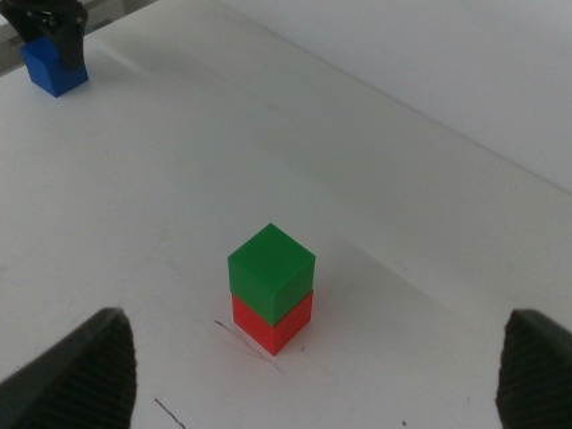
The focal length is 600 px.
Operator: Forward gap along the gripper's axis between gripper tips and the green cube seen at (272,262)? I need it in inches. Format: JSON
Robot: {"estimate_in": 12.7}
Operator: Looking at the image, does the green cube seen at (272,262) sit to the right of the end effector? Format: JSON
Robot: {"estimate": false}
